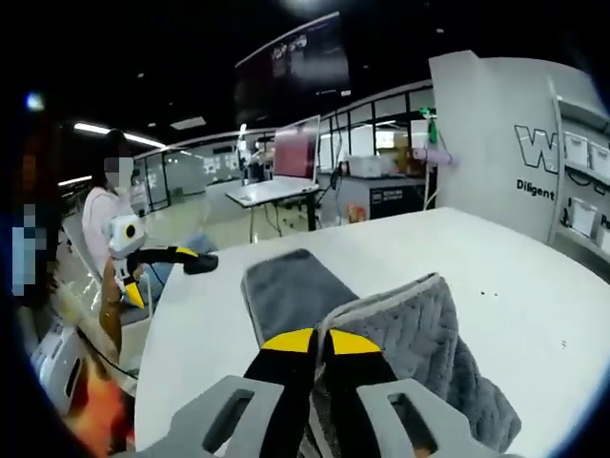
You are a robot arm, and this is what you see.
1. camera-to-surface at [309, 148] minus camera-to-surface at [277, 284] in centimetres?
30.3 cm behind.
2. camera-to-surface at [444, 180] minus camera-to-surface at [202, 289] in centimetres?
184.0 cm behind.
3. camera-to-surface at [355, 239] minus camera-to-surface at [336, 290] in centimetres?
24.8 cm behind.
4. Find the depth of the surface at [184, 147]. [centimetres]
The surface at [184, 147] sits about 468.0 cm away.
